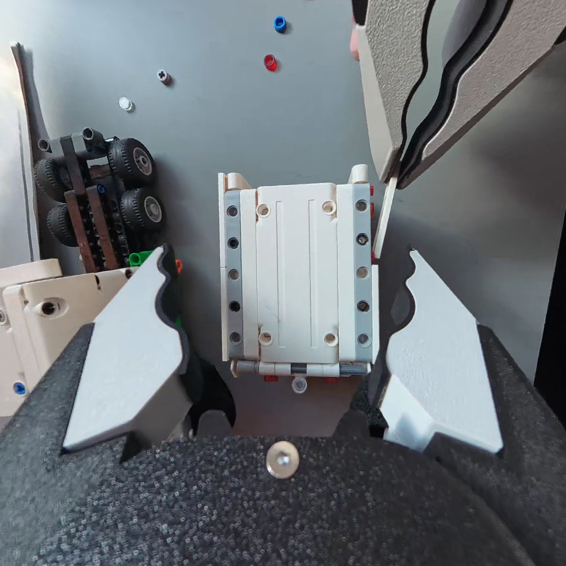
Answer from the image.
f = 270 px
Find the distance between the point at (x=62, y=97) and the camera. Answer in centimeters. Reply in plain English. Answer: I'd estimate 20cm.
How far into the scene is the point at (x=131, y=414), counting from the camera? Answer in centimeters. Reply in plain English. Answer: 6cm.
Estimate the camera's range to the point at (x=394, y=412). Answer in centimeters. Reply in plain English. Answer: Around 7cm.
